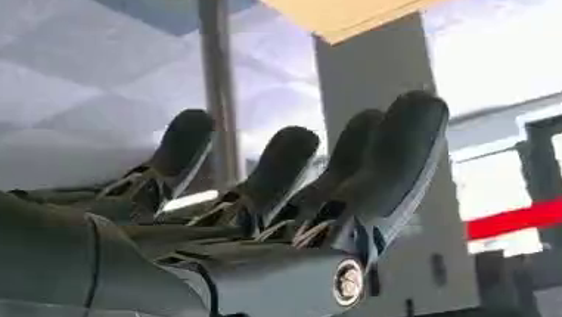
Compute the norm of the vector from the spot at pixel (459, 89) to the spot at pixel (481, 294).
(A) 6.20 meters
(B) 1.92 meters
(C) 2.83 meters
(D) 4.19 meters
(B)
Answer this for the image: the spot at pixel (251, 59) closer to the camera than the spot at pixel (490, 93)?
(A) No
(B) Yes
(B)
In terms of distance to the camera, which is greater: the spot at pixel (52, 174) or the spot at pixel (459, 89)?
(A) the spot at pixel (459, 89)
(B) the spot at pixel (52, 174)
(B)
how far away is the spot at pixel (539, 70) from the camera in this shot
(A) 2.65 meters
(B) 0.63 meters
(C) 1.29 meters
(A)
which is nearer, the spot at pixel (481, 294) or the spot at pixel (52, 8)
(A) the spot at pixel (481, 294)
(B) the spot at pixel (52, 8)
(A)
